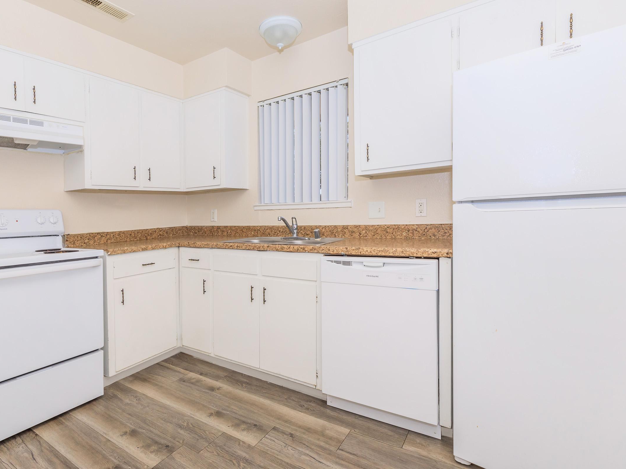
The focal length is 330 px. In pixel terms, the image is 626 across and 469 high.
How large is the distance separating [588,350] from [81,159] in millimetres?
2951

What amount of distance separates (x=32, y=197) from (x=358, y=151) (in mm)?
2241

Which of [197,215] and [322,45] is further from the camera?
[197,215]

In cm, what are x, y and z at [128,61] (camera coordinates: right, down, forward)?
(-151, -141, 262)

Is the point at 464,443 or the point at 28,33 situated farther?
the point at 28,33

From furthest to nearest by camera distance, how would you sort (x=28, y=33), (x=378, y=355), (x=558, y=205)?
(x=28, y=33) > (x=378, y=355) > (x=558, y=205)

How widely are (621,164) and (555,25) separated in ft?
2.71

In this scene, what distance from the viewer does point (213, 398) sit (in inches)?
76.6

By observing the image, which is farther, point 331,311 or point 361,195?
point 361,195

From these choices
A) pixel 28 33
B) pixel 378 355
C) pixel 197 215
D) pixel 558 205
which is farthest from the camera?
pixel 197 215

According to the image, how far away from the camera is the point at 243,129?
2935mm

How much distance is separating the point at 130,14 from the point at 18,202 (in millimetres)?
1500

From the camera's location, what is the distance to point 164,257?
93.7 inches

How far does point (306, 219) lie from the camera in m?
2.68

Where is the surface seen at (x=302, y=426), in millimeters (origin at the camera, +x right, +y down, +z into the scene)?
(-56, 996, 1701)

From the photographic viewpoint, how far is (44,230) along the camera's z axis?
7.04 ft

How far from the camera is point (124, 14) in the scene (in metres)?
2.23

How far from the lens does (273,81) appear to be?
2.84 metres

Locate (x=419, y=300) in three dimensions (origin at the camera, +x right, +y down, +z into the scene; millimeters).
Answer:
(499, 311, 1578)

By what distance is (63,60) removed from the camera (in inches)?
88.0

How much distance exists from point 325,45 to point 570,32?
5.20 feet

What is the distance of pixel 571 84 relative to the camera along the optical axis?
120 centimetres

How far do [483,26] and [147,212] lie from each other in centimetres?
285
